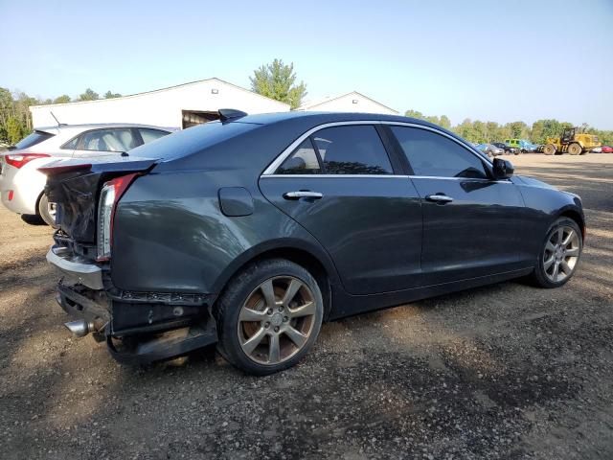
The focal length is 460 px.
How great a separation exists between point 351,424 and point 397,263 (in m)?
1.27

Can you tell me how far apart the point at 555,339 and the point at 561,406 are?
37.3 inches

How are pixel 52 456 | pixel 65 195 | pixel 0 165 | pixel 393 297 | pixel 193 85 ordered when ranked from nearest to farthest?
1. pixel 52 456
2. pixel 65 195
3. pixel 393 297
4. pixel 0 165
5. pixel 193 85

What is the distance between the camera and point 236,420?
7.77 ft

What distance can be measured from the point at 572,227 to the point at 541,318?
4.33ft

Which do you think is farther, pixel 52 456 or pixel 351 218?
pixel 351 218

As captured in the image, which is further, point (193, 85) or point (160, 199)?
point (193, 85)

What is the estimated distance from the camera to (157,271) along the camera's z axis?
2385 mm

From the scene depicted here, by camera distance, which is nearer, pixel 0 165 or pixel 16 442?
pixel 16 442

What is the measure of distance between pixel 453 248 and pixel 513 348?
0.84 metres

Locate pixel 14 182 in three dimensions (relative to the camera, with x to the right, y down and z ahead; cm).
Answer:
(-408, -66, 639)

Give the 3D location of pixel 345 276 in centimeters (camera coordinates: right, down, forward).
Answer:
(26, 31, 303)

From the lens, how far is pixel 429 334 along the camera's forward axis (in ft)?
11.2

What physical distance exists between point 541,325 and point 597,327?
419 millimetres

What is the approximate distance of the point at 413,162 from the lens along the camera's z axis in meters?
3.44

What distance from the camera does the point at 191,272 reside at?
2.45 meters

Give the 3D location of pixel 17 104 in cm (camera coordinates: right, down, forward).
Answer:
(-4540, -1965, 7175)

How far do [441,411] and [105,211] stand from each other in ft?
6.78

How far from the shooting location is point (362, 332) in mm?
3453

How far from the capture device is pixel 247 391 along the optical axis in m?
2.64

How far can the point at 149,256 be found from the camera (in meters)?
2.36

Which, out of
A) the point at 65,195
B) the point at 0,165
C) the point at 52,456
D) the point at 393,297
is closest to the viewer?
the point at 52,456

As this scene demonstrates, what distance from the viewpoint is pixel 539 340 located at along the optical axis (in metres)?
3.34
